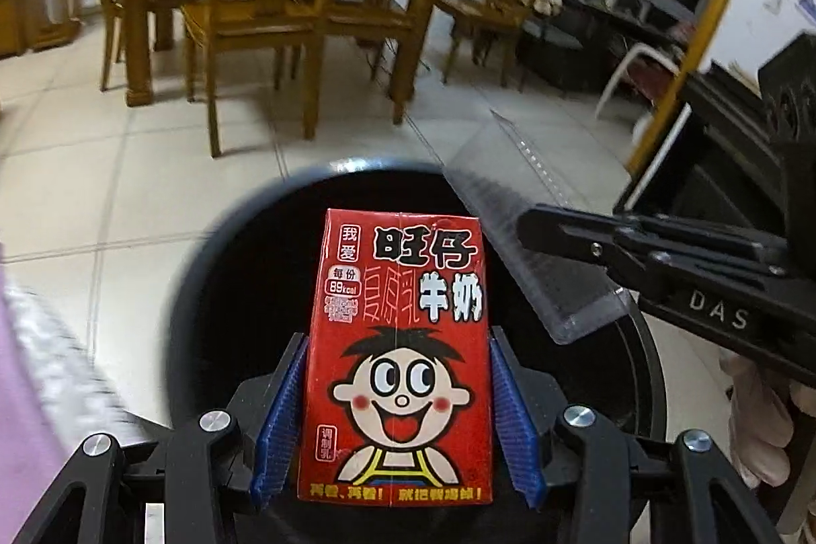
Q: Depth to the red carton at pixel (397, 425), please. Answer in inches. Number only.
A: 3.7
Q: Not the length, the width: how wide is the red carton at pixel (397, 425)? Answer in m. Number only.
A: 0.047
